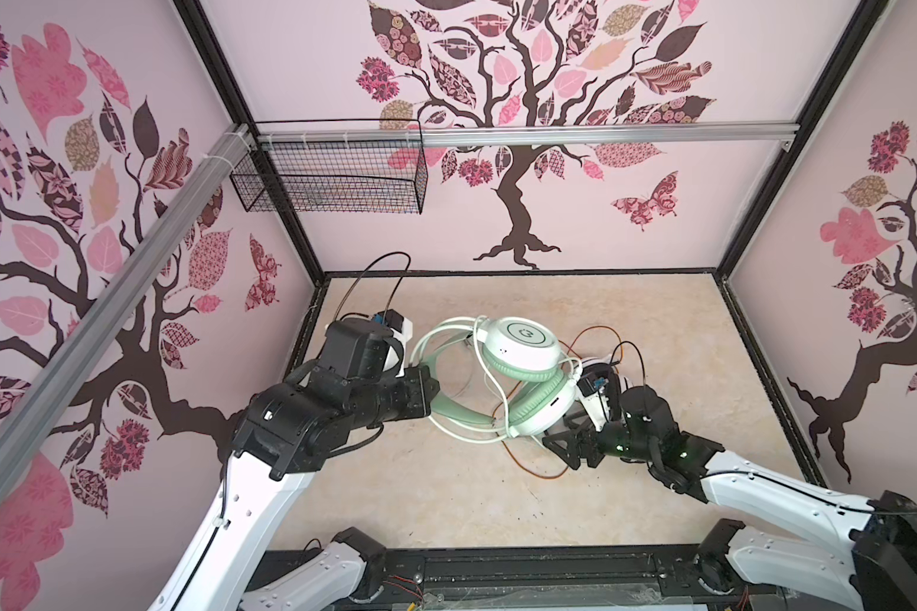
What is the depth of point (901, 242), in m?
0.725
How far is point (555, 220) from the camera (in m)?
1.163
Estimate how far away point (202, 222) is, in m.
0.796
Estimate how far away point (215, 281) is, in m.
0.838
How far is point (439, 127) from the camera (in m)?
0.944
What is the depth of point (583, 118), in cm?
93.6
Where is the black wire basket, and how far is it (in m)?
(377, 177), 0.807 m
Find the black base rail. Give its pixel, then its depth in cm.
(568, 578), 76.8 cm
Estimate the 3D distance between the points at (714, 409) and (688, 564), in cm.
33.5
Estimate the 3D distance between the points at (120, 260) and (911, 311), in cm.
124.6
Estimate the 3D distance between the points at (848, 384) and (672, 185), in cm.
58.1
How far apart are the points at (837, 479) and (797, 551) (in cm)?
44.9
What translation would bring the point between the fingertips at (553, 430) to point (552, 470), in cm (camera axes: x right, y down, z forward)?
0.8, 10.3, 7.8
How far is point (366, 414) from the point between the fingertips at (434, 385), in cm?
17.8
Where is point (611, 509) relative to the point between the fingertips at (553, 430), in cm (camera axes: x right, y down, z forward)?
11.6, 16.1, 3.2
